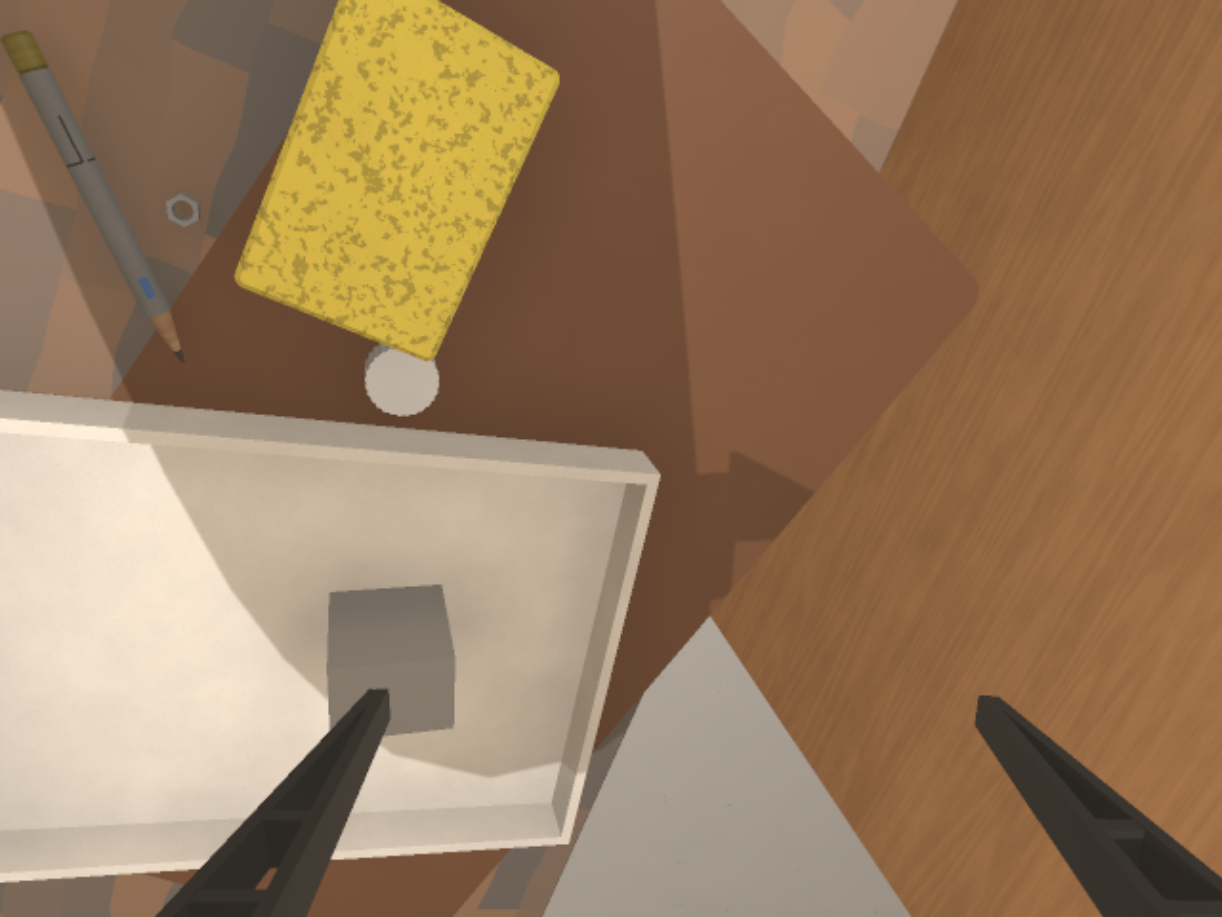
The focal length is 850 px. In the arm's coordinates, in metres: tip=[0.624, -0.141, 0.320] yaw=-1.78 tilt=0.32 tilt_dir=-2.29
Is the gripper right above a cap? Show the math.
Cap: pixel (400, 381)
Where the gripper would land: (465, 296)
Offset right in the image ≈ -0.028 m
Offset up in the image ≈ -0.027 m
Image right, in the arm's axes = (cos(yaw), sin(yaw)) = (cos(-1.78), sin(-1.78)) = (-0.208, -0.978)
Image up, in the arm's axes = (-sin(yaw), cos(yaw)) = (0.978, -0.208)
Move = offset right × image right + offset up × image up = -0.028 × (-0.208, -0.978) + (-0.027) × (0.978, -0.208) = (-0.021, 0.033) m
Target = tip + move = (0.624, -0.141) + (-0.021, 0.033) = (0.603, -0.108) m
Distance to move = √((-0.021)² + 0.033²) = 0.039 m
Lined up (within 0.02 m)? 0.039 ≥ 0.02, so no
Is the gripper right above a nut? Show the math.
Nut: pixel (184, 220)
Where the gripper would land: (465, 296)
Offset right in the image ≈ -0.094 m
Offset up in the image ≈ 0.033 m
Image right, in the arm's axes = (cos(yaw), sin(yaw)) = (cos(-1.78), sin(-1.78)) = (-0.208, -0.978)
Image up, in the arm's axes = (-sin(yaw), cos(yaw)) = (0.978, -0.208)
Move = offset right × image right + offset up × image up = -0.094 × (-0.208, -0.978) + 0.033 × (0.978, -0.208) = (0.052, 0.085) m
Target = tip + move = (0.624, -0.141) + (0.052, 0.085) = (0.676, -0.056) m
Distance to move = √(0.052² + 0.085²) = 0.100 m
Lined up (within 0.02 m)? 0.100 ≥ 0.02, so no
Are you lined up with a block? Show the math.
Block: pixel (392, 656)
Where the gripper would land: (465, 296)
Offset right in the image ≈ -0.042 m
Offset up in the image ≈ -0.125 m
Image right, in the arm's axes = (cos(yaw), sin(yaw)) = (cos(-1.78), sin(-1.78)) = (-0.208, -0.978)
Image up, in the arm's axes = (-sin(yaw), cos(yaw)) = (0.978, -0.208)
Move = offset right × image right + offset up × image up = -0.042 × (-0.208, -0.978) + (-0.125) × (0.978, -0.208) = (-0.114, 0.067) m
Target = tip + move = (0.624, -0.141) + (-0.114, 0.067) = (0.510, -0.074) m
Distance to move = √((-0.114)² + 0.067²) = 0.132 m
Lined up (within 0.02 m)? 0.132 ≥ 0.02, so no
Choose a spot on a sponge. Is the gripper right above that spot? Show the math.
Sponge: pixel (396, 170)
Where the gripper would land: (465, 296)
Offset right in the image ≈ -0.023 m
Offset up in the image ≈ 0.050 m
Image right, in the arm's axes = (cos(yaw), sin(yaw)) = (cos(-1.78), sin(-1.78)) = (-0.208, -0.978)
Image up, in the arm's axes = (-sin(yaw), cos(yaw)) = (0.978, -0.208)
Move = offset right × image right + offset up × image up = -0.023 × (-0.208, -0.978) + 0.050 × (0.978, -0.208) = (0.054, 0.012) m
Target = tip + move = (0.624, -0.141) + (0.054, 0.012) = (0.678, -0.129) m
Distance to move = √(0.054² + 0.012²) = 0.055 m
Lined up (within 0.02 m)? 0.055 ≥ 0.02, so no
